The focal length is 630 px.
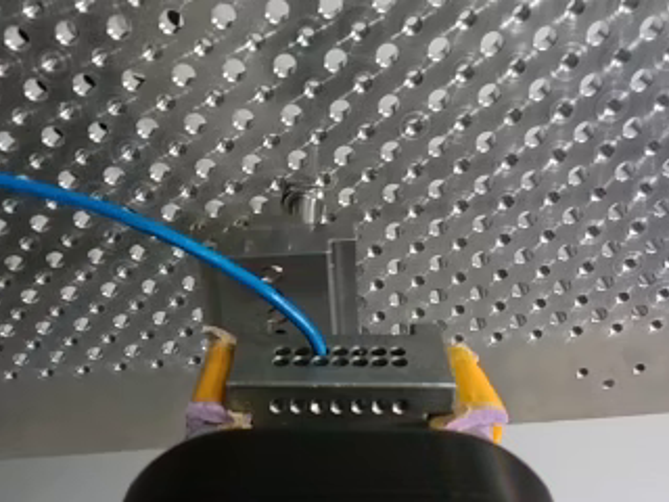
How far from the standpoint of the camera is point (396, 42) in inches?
9.61

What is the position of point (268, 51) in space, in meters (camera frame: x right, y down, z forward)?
(-0.025, -0.077, 0.246)

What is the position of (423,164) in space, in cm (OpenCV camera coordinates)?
(3.8, -3.7, 27.2)

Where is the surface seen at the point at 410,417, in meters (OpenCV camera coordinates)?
(0.015, 0.033, 0.125)

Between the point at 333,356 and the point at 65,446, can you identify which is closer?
the point at 333,356

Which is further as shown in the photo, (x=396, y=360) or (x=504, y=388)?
(x=504, y=388)

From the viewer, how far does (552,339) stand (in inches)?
12.89

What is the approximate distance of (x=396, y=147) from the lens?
26.8cm

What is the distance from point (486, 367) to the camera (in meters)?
0.338

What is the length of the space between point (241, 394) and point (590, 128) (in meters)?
0.204

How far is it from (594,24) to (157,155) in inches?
7.14

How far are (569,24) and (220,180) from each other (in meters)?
0.153

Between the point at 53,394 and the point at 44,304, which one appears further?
the point at 53,394

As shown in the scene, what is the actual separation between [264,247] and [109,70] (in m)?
0.130

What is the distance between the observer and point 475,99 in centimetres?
25.7

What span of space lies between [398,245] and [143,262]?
0.399ft

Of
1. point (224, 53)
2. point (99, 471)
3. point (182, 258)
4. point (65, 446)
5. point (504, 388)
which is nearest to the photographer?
point (224, 53)

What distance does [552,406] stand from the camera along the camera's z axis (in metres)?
0.355

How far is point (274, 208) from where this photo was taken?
0.932 feet

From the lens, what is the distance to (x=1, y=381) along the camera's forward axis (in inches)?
13.44

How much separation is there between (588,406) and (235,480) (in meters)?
0.317

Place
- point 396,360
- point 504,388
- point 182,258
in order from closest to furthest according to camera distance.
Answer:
point 396,360 < point 182,258 < point 504,388

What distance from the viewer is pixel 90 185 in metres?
0.277
